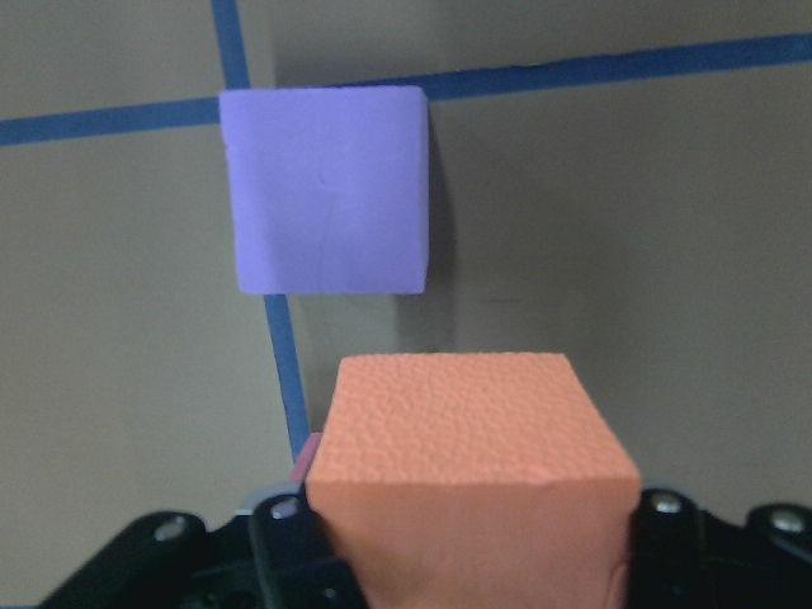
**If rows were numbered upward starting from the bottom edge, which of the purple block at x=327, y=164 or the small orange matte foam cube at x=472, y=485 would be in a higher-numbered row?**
The purple block

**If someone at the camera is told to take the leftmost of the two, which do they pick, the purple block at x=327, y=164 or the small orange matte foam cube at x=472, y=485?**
The purple block

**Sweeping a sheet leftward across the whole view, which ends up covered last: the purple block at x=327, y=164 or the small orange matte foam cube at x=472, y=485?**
The purple block

